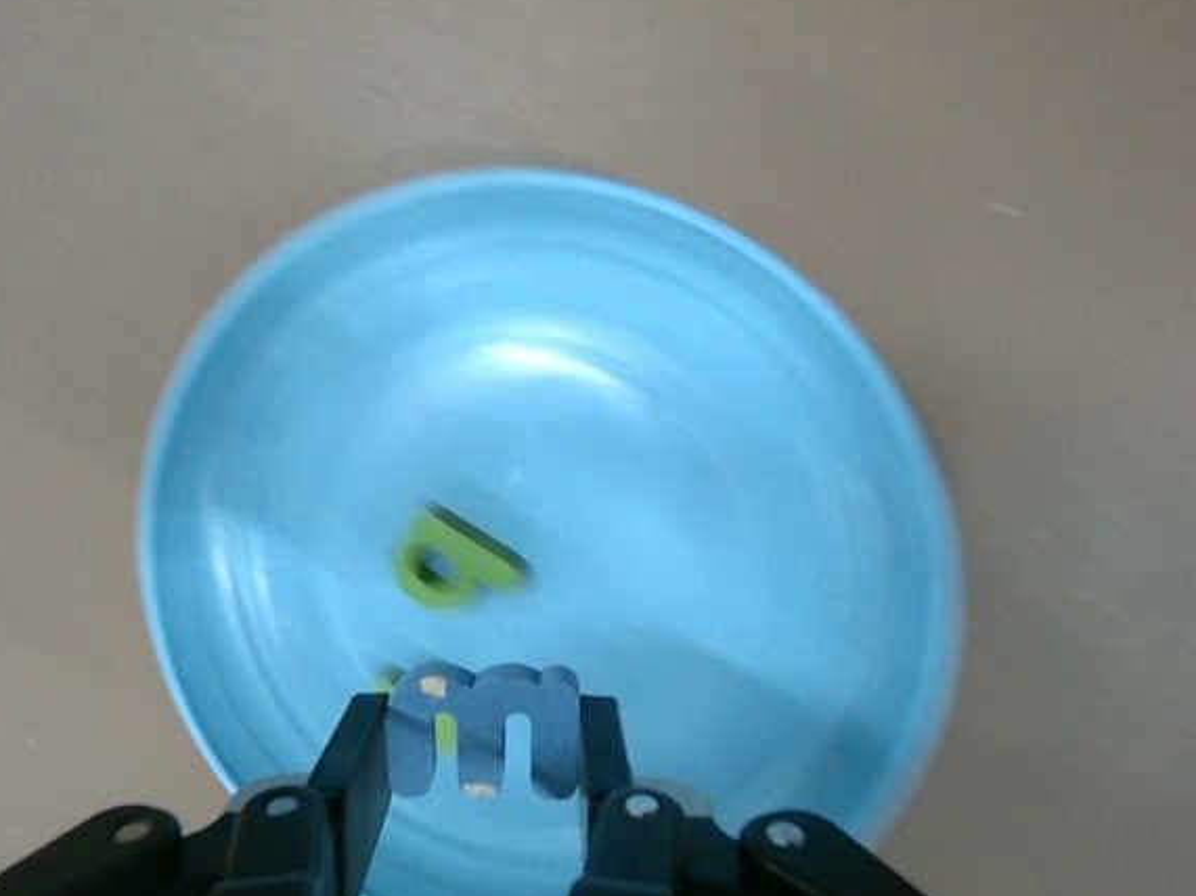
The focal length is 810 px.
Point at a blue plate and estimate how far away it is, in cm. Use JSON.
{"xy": [560, 361], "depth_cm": 20.3}
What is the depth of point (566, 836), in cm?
22.5
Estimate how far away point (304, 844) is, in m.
0.11
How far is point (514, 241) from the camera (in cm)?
19.1
